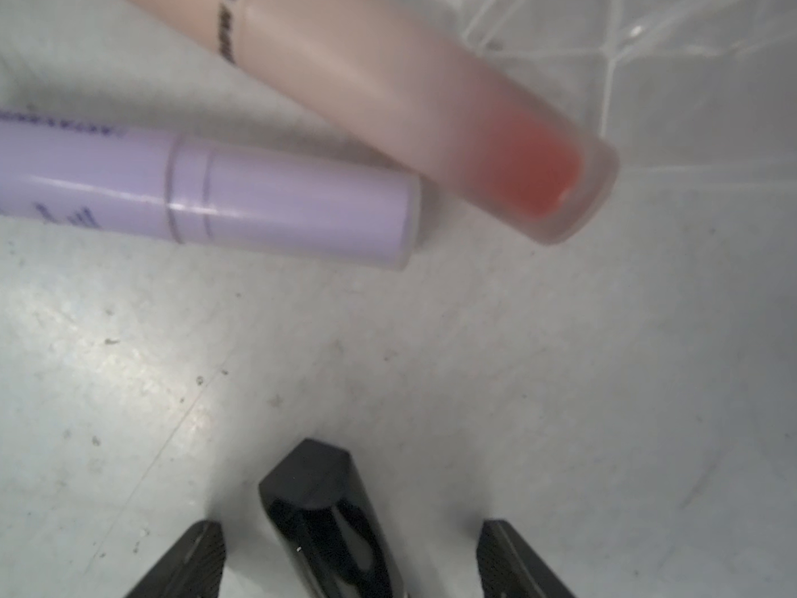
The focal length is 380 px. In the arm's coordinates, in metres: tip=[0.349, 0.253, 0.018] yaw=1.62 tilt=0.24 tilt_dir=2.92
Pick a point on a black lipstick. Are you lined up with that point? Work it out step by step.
Black lipstick: at (340, 550)
Going straight down, the gripper lands at: (352, 541)
Error right in the picture ≈ -0.003 m
Error up in the picture ≈ 0.013 m, ignoring height (the point only appears below the landing spot because of the viewpoint)
Picture right, in the arm's axes = (cos(yaw), sin(yaw)) = (cos(1.62), sin(1.62)) = (-0.049, 0.999)
Picture up, in the arm's axes = (-sin(yaw), cos(yaw)) = (-0.999, -0.049)
Move = error right * picture right + error up * picture up = -0.003 * (-0.049, 0.999) + 0.013 * (-0.999, -0.049) = (-0.013, -0.004) m
Goal = tip + move = (0.349, 0.253) + (-0.013, -0.004) = (0.336, 0.249) m
Length of the move = sqrt((-0.013)^2 + (-0.004)^2) = 0.014 m
Lined up (within 0.02 m)? 0.014 < 0.02, so yes
